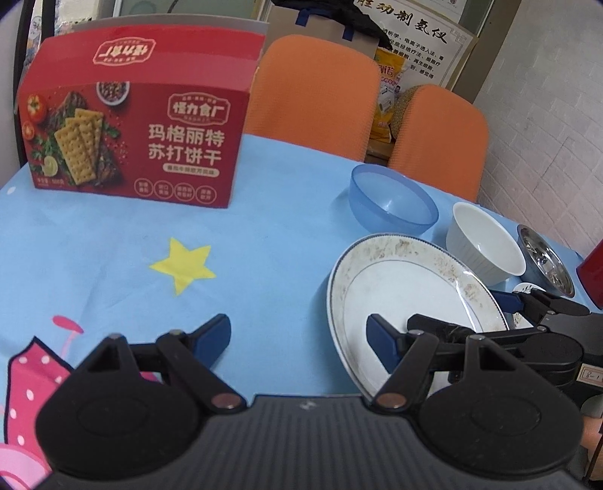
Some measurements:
| camera distance pixel (348, 222) minus pixel (248, 251) | 6.5 cm |
| distant one of pixel (386, 350), pixel (168, 126) | pixel (168, 126) |
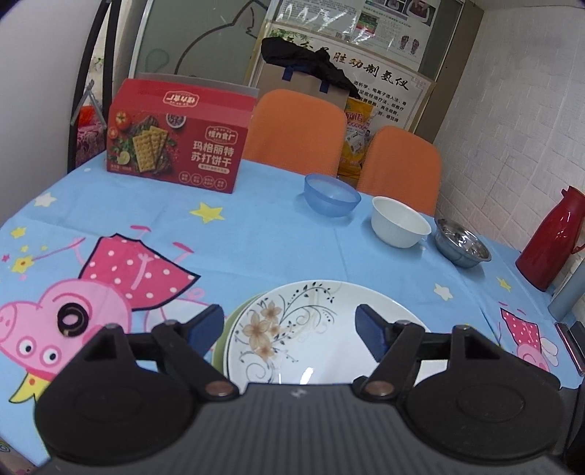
| camera distance pixel (286, 234) minus pixel (307, 355) | 16.5 cm |
| distant one of pixel (325, 96), pixel (371, 253) | pixel (325, 96) |
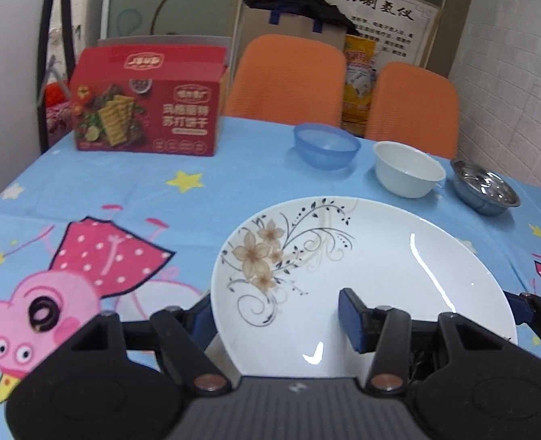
| camera distance pixel (113, 22) minus pixel (261, 25) | 16.2 cm |
| distant one of pixel (277, 77), pixel (170, 28) | pixel (170, 28) |
